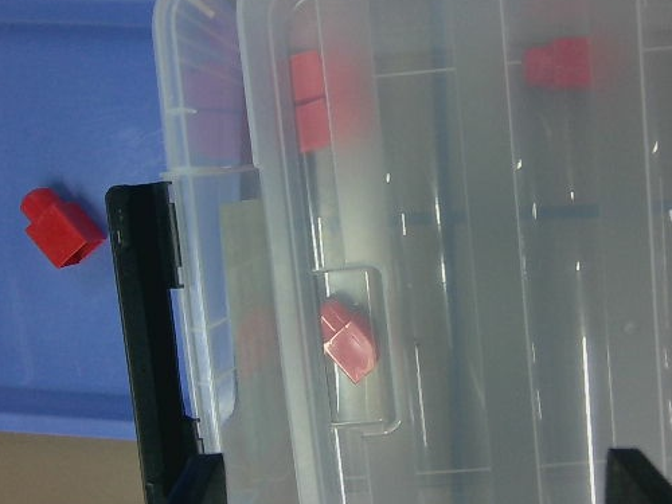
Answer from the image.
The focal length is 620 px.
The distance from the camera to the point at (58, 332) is 49.8 cm.
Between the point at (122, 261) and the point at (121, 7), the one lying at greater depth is the point at (121, 7).
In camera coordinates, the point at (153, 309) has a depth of 31.1 cm.
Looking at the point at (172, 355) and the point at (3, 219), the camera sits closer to the point at (172, 355).
